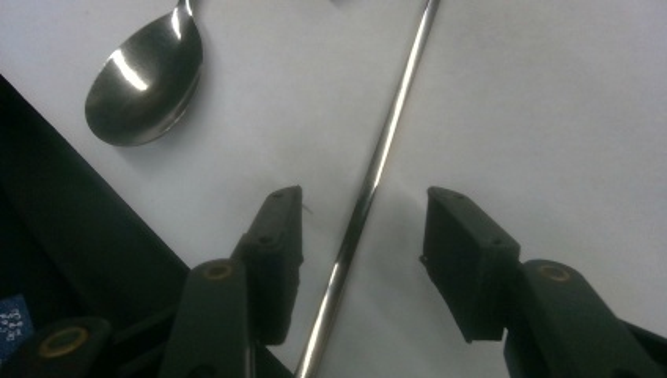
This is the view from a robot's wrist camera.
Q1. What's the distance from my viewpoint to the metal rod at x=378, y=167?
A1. ~12.1 cm

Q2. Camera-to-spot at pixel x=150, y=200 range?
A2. ~12.5 cm

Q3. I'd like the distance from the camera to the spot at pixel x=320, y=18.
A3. ~12.0 cm

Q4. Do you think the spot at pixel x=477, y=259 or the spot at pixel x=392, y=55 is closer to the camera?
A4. the spot at pixel x=477, y=259

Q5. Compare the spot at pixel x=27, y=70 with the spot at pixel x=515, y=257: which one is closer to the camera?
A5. the spot at pixel x=515, y=257

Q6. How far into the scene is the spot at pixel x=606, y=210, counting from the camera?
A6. ~11.7 cm

